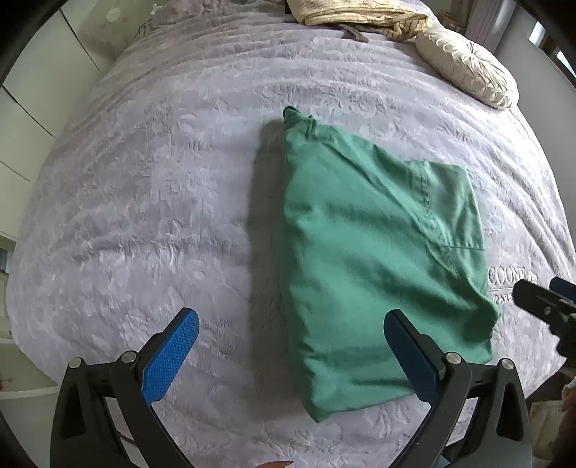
Input: Estimate the camera's range to the spot at x=424, y=345. Report lengths in millimetres. Leave out the unit.
Output: 71
Input: What is the distance between the camera and the spot at x=296, y=124? Report lengths in millimetres. Leave out the unit.
Output: 265
Input: For this image, determine the depth of the spot at x=384, y=95. Report lengths in millimetres. Leave out the unit.
Output: 324
Input: Estimate how far the spot at x=125, y=199 lies from the spot at x=296, y=124 in the physical scene. Report lengths in millimetres. Leave out the unit.
Output: 294
Input: Depth-wise, which is further back, the spot at x=361, y=251 or the spot at x=251, y=250?
Output: spot at x=251, y=250
Input: Which of the spot at x=108, y=323 and the spot at x=125, y=199 is at the front, depth-wise?
Output: spot at x=108, y=323
